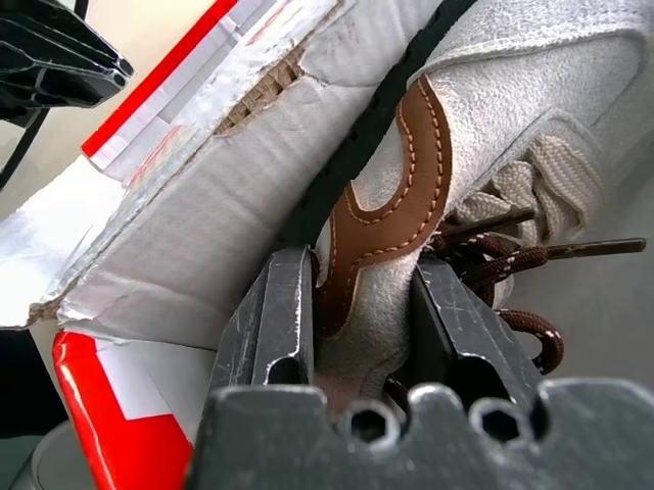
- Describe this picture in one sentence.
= A dark gripper is closed around a pale suede shoe with brown trim and brown laces, next to a worn white cardboard box with red and white packaging nearby.
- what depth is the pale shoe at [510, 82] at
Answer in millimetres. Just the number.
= 84
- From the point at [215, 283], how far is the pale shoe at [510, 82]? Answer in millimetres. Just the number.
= 82
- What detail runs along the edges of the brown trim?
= A line of stitching
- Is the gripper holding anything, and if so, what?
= Yes, it is holding a pale shoe between its jaws.
